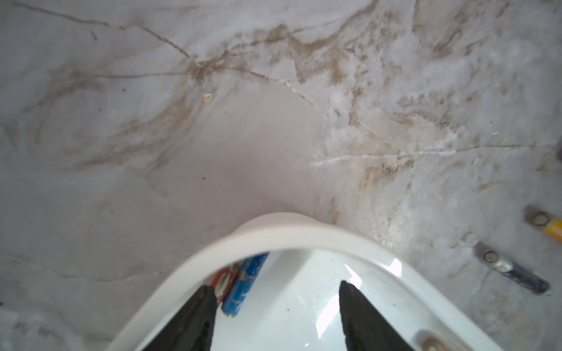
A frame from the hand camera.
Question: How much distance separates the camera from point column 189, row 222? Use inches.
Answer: About 4.5 inches

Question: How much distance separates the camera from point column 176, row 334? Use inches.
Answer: About 2.5 inches

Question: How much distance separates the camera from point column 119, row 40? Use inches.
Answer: About 4.1 inches

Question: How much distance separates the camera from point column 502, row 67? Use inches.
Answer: About 4.6 inches

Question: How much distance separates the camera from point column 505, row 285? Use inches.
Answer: About 5.1 inches

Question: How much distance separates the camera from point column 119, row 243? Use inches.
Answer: About 4.5 inches

